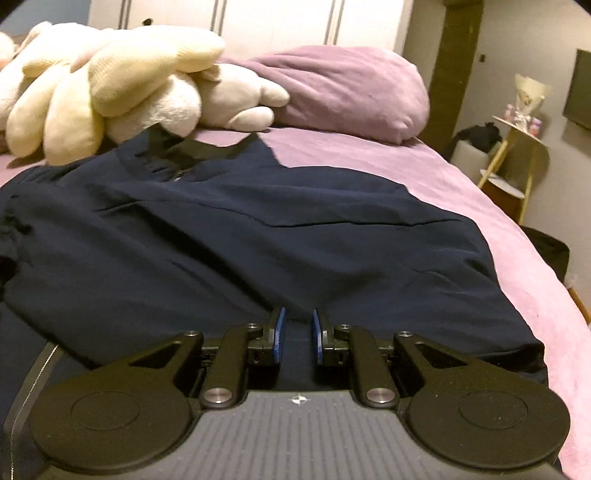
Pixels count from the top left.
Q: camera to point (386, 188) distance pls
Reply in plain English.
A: About 270mm.
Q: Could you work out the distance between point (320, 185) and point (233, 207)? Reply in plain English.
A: Just about 101mm.
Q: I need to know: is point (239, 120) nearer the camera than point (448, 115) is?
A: yes
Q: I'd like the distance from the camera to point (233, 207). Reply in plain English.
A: Approximately 196mm.
